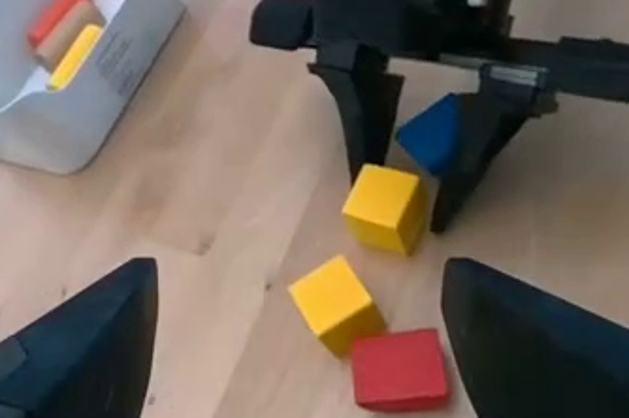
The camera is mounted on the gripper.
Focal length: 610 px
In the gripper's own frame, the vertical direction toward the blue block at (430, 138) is down.
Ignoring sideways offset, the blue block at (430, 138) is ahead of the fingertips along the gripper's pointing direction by 20 centimeters.
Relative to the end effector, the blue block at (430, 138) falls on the right.
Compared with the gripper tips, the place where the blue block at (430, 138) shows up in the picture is higher.
